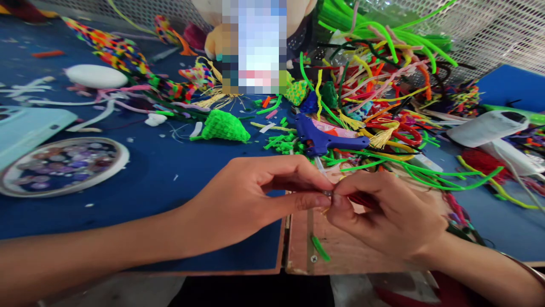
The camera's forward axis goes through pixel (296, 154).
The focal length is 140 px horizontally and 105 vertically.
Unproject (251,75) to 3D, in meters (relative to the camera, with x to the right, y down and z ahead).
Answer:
(-0.124, -0.292, 0.379)

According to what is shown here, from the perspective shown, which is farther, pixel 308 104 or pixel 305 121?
pixel 308 104

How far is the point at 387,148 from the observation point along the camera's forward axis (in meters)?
0.269

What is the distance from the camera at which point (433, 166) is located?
0.243 m

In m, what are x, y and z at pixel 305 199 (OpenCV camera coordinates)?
(0.007, 0.042, 0.097)

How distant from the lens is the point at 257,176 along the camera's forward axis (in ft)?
0.279

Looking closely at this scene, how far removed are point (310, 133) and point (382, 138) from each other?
14.0 centimetres

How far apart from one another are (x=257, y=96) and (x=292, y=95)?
7.5 cm

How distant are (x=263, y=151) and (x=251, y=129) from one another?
57 millimetres

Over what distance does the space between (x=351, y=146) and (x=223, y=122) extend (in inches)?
7.40

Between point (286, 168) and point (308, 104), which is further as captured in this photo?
point (308, 104)

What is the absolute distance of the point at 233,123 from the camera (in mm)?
181

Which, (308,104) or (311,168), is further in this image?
(308,104)

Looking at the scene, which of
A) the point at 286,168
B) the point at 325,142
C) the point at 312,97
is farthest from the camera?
the point at 312,97

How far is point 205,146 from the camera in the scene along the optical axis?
0.621 ft

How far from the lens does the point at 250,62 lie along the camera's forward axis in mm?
377

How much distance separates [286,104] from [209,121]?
6.71 inches

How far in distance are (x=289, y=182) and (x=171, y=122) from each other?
0.721 ft

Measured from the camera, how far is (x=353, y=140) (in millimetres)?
212

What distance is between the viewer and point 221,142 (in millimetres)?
198

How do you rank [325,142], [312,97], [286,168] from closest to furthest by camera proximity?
[286,168]
[325,142]
[312,97]

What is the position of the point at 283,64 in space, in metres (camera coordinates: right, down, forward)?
(-0.025, -0.243, 0.275)

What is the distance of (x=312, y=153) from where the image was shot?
0.630ft
